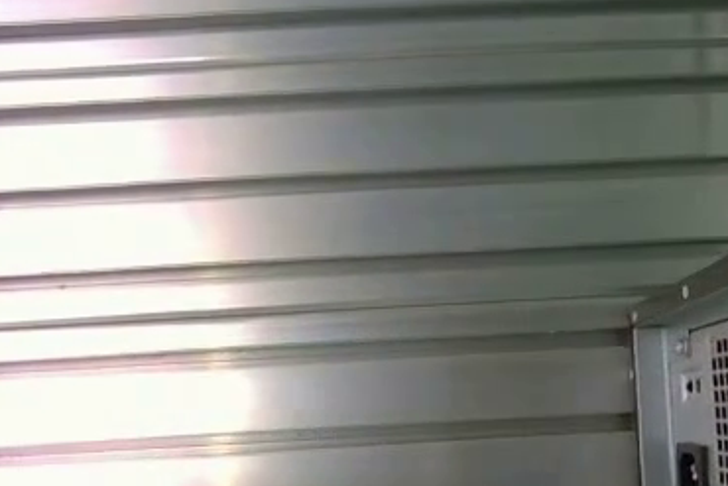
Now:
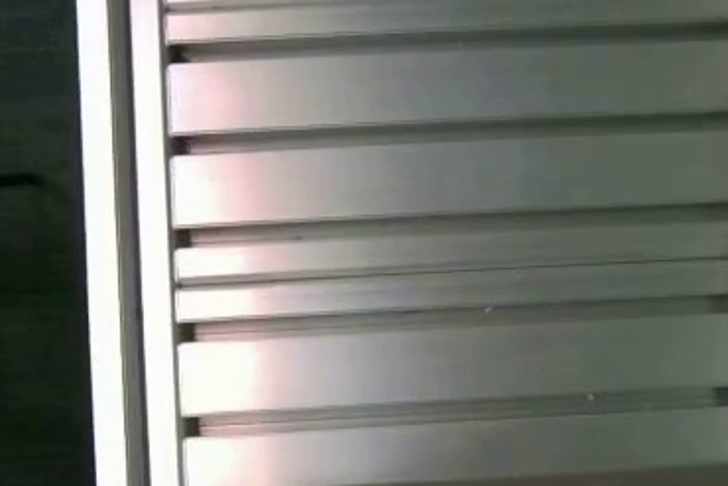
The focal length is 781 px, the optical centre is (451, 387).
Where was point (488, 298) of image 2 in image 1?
[231, 342]
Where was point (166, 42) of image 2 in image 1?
out of view
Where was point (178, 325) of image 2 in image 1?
out of view
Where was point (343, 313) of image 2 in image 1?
[98, 356]
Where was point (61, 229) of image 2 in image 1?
out of view
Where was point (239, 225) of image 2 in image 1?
[5, 276]
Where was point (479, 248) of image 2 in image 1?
[223, 297]
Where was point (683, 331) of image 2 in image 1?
[410, 373]
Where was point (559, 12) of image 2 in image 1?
[301, 82]
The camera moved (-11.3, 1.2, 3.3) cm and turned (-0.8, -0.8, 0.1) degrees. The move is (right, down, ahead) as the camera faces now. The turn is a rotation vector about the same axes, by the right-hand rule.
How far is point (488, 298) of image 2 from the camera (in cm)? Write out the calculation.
Same point in image 1: (231, 342)
Lens distortion: small
With the camera's turn undone = (231, 342) rotated by (0.8, 0.8, -0.1) degrees = (242, 332)
Parallax in x = 242 - 488 = -246 px
Pixels from centre = 242 - 451 = -209 px
Depth = (focal length · move right - pixels from centre · move ahead) / parallax = (781 · (-11.3) - (-209) · 3.3) / (-246) = (-8825.3 - (-689.7)) / (-246) = -8135.6 / (-246) = 33.1 cm
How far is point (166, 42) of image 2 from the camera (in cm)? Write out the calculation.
Same point in image 1: out of view, so can't triangulate
Depth ≈ 33.2 cm
